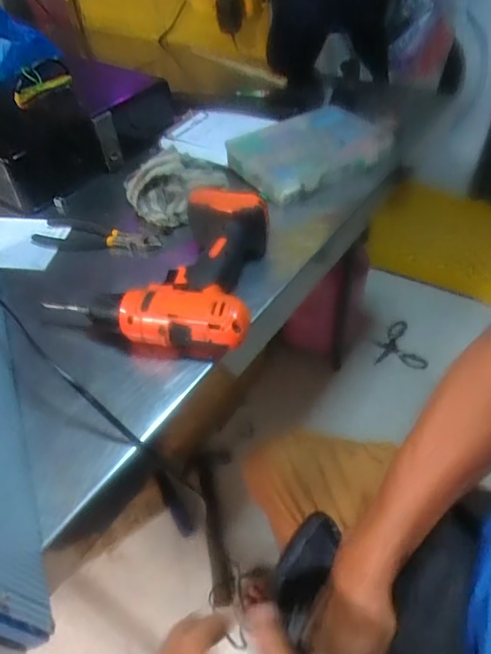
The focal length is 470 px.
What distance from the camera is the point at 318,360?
131.7 cm

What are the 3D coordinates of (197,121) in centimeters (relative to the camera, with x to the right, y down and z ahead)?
(-7.6, -32.7, 74.9)

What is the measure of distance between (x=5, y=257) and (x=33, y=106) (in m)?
0.234

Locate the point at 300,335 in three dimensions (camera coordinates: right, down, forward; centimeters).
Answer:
(14.8, 2.3, 126.4)

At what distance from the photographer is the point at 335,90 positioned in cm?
86.0

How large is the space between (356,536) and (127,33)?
3.701ft

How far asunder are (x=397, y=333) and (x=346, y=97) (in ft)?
2.413

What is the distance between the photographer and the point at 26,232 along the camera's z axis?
574 millimetres

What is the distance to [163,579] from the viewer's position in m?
0.950

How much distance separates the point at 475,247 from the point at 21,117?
150.4 centimetres

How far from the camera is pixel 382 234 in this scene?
5.164 ft

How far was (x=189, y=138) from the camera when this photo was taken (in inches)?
28.57

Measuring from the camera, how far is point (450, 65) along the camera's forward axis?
131.5 cm

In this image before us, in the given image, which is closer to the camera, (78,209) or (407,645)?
(407,645)

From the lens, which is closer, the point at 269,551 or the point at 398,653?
the point at 398,653

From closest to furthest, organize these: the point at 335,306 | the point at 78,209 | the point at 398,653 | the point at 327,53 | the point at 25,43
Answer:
the point at 398,653 < the point at 78,209 < the point at 25,43 < the point at 327,53 < the point at 335,306

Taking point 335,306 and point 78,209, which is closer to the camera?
point 78,209

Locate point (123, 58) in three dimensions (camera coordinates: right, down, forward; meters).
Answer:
(-0.300, -0.665, 1.162)

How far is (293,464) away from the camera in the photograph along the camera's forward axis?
0.630 metres

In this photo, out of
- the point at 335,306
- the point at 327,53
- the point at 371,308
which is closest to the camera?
the point at 327,53

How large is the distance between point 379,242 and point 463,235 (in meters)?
0.313

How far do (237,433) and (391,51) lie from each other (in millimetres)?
1018

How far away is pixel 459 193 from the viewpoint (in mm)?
1688
